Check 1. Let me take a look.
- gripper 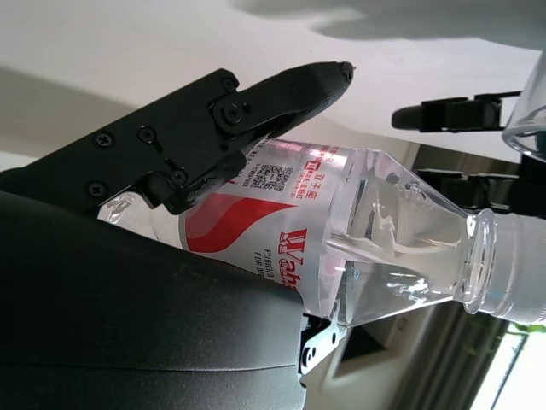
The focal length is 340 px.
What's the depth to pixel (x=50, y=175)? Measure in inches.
I'd estimate 2.7 in.
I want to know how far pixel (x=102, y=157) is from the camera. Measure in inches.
Looks like 2.9 in.
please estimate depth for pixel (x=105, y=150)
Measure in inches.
2.9 in from the camera.
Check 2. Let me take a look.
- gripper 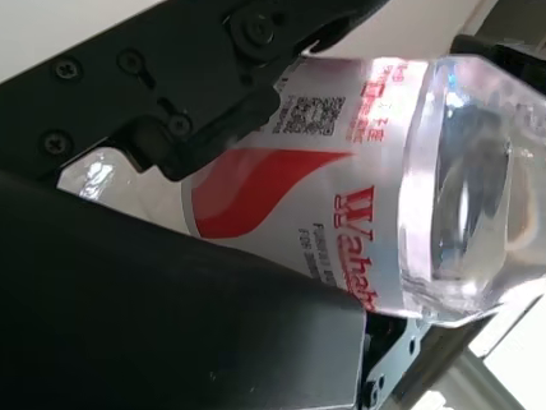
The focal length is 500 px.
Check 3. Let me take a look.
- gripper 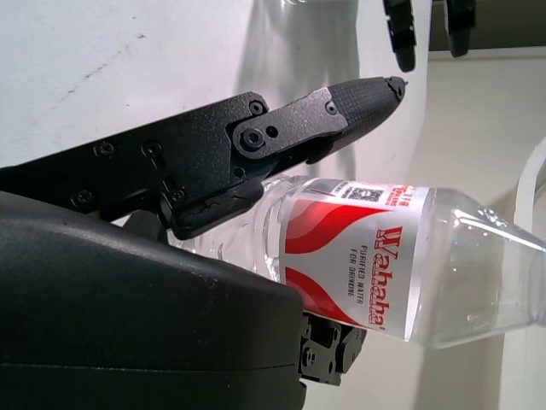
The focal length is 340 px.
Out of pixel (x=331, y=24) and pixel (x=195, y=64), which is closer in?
Pixel (x=195, y=64), I think.
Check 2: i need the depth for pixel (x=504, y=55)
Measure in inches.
I'd say 10.1 in.
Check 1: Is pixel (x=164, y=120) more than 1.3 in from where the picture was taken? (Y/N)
Y
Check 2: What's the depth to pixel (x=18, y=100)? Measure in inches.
About 2.9 in.
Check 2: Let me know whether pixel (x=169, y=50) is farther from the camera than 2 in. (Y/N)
Y
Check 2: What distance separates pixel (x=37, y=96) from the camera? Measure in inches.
Maybe 3.0 in.
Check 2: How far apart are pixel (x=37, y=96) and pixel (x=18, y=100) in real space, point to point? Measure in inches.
Somewhere around 0.1 in.
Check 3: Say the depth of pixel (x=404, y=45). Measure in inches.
It's 14.2 in away.
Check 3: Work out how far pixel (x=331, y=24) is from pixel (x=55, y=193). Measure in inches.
About 11.5 in.
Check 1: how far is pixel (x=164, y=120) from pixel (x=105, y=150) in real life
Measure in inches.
About 0.6 in, straight-line.
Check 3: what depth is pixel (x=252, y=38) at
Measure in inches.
Approximately 7.9 in.
